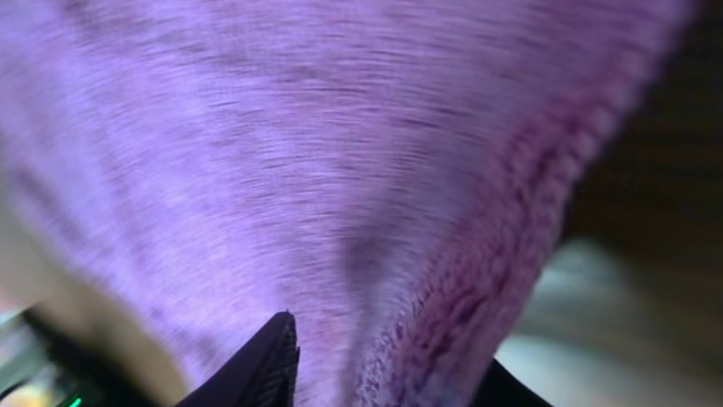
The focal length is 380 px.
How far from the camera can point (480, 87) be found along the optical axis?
7.4 centimetres

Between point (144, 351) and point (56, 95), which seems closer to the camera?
point (56, 95)

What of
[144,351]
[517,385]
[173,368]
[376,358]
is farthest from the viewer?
[144,351]

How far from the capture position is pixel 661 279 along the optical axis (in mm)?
67

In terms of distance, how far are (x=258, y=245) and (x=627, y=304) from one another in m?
0.11

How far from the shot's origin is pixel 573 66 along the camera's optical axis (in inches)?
2.50

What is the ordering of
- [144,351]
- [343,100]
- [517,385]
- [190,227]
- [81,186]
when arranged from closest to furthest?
[517,385], [343,100], [190,227], [81,186], [144,351]

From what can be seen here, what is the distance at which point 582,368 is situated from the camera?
8.4cm

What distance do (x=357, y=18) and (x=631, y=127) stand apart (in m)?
0.06

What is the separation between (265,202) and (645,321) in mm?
101

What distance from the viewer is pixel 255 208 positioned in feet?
0.41

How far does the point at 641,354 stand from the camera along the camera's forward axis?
7.5cm

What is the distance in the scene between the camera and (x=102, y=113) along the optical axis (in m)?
0.16

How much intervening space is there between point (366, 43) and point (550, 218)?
0.05 m

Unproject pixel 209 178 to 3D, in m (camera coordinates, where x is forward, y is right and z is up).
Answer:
(0.134, -0.054, 0.009)

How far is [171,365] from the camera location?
0.24 metres

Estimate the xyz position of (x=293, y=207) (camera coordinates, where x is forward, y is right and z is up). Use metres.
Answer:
(0.116, -0.021, -0.001)

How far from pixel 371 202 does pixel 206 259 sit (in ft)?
0.30

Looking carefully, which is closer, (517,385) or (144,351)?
(517,385)

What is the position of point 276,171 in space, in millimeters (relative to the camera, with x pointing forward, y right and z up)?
(114, -26, 10)

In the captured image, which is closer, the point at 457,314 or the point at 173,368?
the point at 457,314

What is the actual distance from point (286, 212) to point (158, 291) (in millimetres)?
128

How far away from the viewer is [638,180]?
0.06 metres
